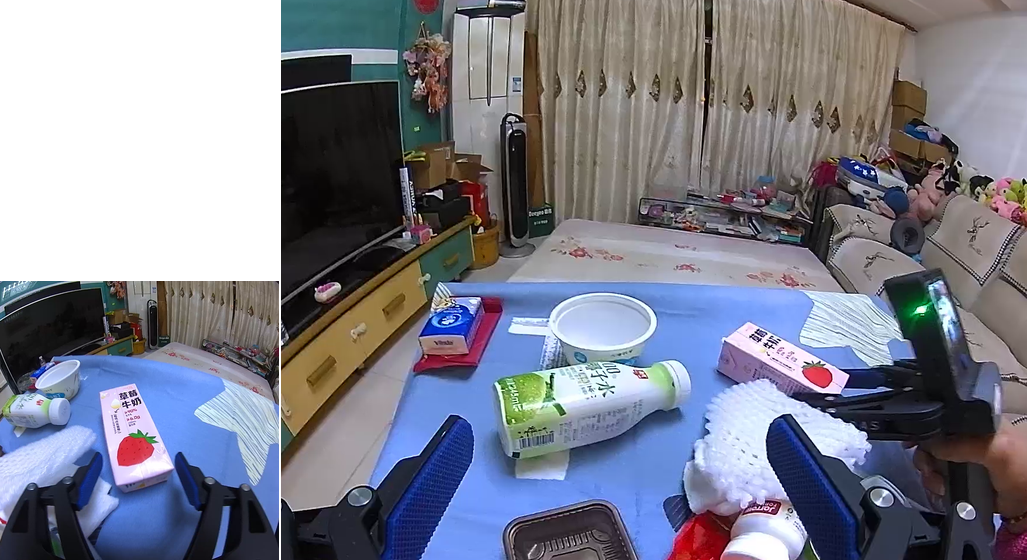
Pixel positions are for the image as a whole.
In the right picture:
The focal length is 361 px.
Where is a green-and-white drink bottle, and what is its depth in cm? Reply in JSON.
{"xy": [583, 404], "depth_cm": 23.4}
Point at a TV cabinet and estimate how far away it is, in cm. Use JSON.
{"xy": [343, 347], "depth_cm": 111.9}
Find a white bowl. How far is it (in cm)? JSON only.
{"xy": [603, 329], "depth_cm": 32.7}
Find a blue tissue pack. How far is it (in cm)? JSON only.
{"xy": [452, 325], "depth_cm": 33.3}
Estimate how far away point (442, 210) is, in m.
1.775
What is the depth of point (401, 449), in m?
0.239
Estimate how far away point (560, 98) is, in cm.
233.8
